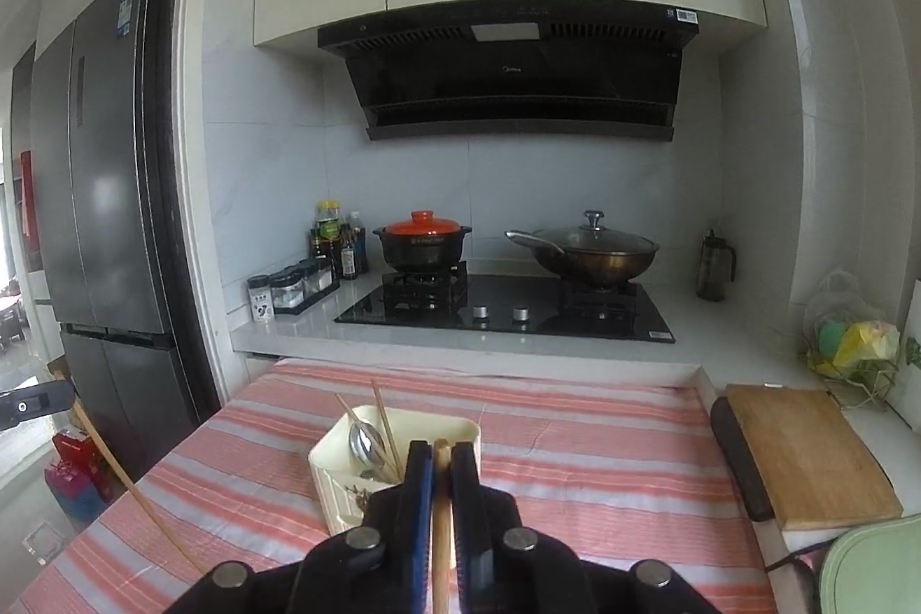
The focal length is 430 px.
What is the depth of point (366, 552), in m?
0.076
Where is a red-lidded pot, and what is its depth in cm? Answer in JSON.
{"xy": [422, 240], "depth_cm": 101.1}
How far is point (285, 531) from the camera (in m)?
0.470
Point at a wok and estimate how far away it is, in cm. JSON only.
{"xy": [593, 254], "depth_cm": 85.5}
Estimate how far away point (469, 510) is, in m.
0.091
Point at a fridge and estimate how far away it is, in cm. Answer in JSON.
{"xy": [103, 205], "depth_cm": 87.9}
